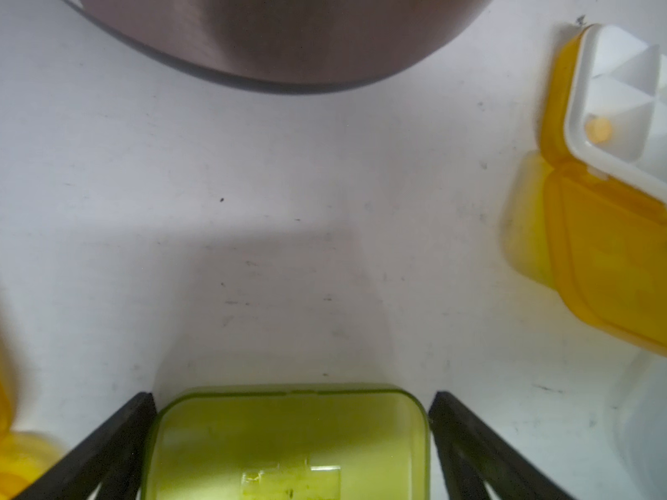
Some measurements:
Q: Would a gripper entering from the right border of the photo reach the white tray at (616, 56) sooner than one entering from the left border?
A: Yes.
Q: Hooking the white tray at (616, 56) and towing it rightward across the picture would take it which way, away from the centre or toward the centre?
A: Away from the centre.
